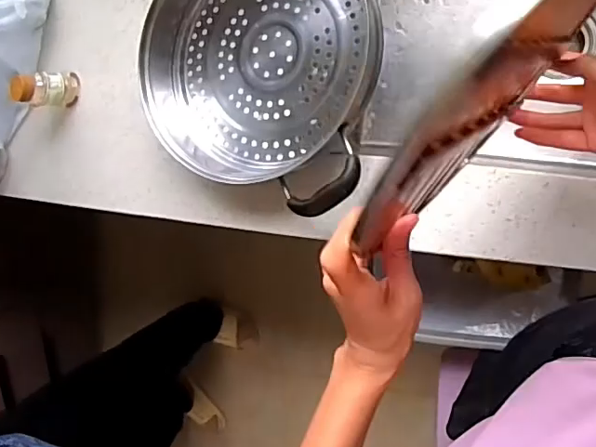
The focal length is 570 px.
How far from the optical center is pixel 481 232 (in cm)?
56.2

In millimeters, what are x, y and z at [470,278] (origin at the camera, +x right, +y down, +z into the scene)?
(269, 87, 866)

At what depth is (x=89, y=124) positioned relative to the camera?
764mm

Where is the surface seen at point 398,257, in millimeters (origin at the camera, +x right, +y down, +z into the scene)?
(64, 22, 364)

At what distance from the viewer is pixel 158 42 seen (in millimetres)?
676

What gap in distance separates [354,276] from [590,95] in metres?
0.256

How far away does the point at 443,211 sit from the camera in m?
0.574

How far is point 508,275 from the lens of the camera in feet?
2.753

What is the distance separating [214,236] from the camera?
64.26 inches

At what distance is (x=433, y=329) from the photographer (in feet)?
2.434

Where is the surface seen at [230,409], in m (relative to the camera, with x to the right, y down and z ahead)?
(-0.241, 0.568, 1.746)

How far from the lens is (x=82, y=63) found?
0.760 m

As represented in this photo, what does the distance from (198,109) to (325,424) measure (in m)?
0.422

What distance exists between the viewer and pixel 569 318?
421 millimetres
